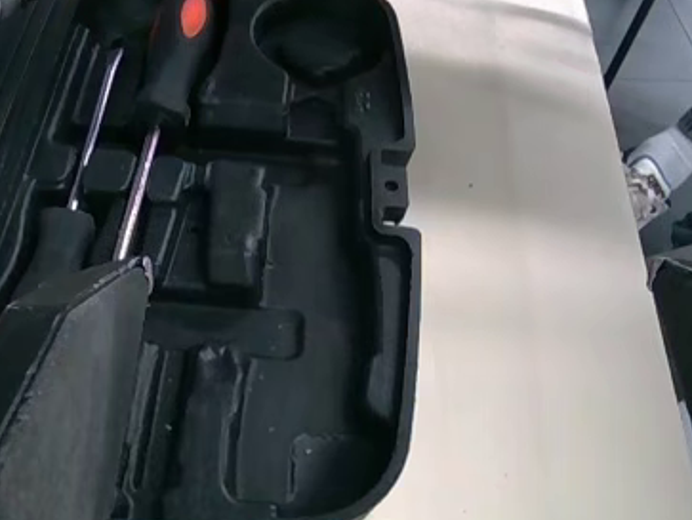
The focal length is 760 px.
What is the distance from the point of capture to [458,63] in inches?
13.91

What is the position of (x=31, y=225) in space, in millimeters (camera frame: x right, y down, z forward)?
(-104, -11, 247)

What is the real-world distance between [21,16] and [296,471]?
212 mm

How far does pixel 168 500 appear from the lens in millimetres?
208

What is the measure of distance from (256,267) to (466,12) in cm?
20.0

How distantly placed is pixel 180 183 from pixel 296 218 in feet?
0.14

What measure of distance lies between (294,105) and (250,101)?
1.8 cm

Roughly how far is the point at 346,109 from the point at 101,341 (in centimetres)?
22.7

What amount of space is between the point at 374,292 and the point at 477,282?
4.9cm

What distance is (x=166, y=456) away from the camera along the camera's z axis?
0.22m

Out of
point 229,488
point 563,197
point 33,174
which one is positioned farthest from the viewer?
point 563,197

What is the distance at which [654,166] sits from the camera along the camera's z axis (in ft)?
3.27

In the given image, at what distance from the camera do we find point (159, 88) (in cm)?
28.3

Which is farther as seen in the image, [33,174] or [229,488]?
[33,174]

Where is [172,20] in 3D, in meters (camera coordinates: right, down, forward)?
(-0.072, -0.099, 0.309)

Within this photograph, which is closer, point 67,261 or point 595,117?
point 67,261

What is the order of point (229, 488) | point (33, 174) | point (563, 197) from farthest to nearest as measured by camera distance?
point (563, 197) > point (33, 174) > point (229, 488)

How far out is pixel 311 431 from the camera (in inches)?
8.92

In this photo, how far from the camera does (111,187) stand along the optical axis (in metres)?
0.26

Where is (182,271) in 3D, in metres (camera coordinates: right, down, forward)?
(-0.055, 0.004, 0.251)

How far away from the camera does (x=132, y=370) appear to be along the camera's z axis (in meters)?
0.10

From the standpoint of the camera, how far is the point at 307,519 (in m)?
0.21
